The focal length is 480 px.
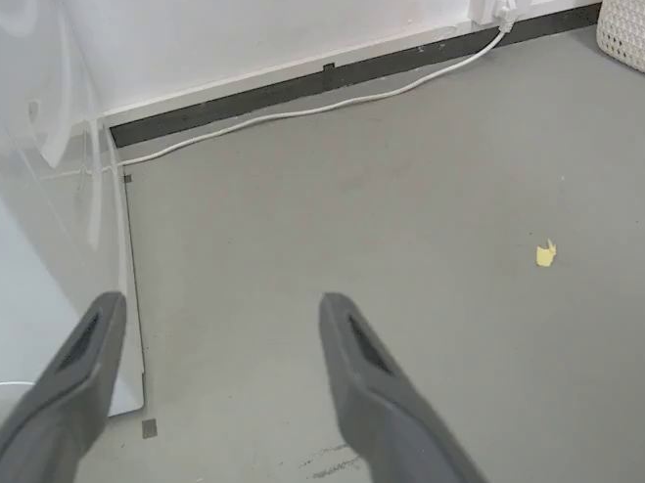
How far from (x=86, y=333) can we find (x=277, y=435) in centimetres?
44.0

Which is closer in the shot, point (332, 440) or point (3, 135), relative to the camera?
point (3, 135)

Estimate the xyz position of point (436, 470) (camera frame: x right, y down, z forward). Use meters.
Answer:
(0.017, 0.035, 0.073)

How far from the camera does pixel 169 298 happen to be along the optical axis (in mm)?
617

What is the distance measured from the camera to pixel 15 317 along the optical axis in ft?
1.068

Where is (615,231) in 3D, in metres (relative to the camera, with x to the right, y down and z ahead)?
(0.365, -0.008, 0.705)

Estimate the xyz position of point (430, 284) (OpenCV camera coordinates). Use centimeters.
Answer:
(13.1, 5.4, 64.0)

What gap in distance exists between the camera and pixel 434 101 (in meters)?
0.910

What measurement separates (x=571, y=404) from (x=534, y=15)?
29.40 inches

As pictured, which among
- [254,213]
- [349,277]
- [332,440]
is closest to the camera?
[332,440]

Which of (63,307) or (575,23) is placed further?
(575,23)

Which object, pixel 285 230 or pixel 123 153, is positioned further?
pixel 123 153

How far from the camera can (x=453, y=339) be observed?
58.5 centimetres

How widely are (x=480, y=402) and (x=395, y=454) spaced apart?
497mm

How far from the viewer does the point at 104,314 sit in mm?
99

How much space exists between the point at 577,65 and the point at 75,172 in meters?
0.876

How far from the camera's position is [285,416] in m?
0.510

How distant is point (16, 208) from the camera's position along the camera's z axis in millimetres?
288

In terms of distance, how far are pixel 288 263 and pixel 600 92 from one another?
609 mm

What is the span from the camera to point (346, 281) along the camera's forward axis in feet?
2.087

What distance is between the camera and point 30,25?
18.57 inches

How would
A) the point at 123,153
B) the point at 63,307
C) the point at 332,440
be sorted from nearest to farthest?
the point at 63,307 < the point at 332,440 < the point at 123,153

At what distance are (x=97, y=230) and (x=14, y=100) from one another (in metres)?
0.194
